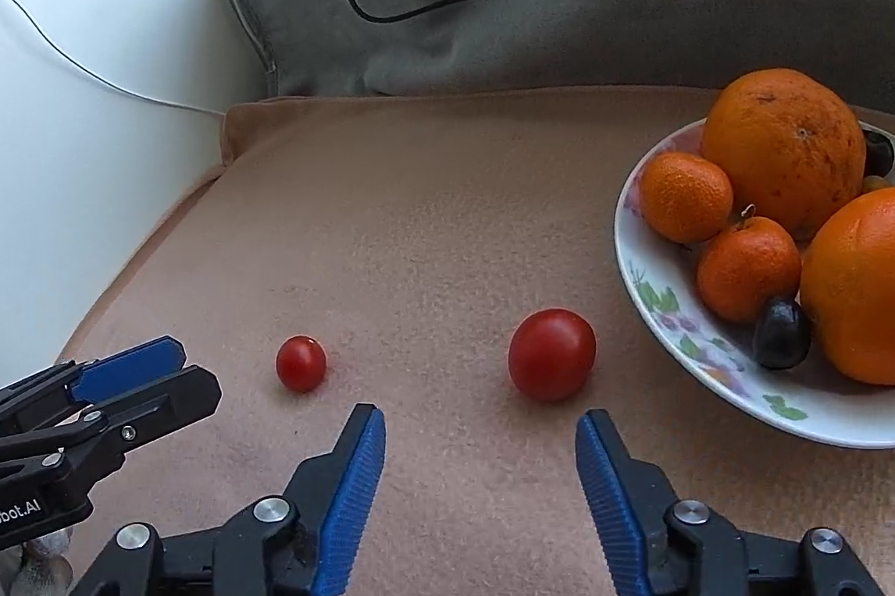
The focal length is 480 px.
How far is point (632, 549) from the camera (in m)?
0.070
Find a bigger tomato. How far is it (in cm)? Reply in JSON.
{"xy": [552, 355], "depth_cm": 16.2}
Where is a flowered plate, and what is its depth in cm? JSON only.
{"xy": [650, 288], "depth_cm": 16.2}
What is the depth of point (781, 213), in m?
0.158
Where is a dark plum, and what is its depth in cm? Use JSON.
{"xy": [780, 335], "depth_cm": 12.8}
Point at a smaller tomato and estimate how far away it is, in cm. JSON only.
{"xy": [300, 363], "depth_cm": 20.8}
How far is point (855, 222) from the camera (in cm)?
11.3
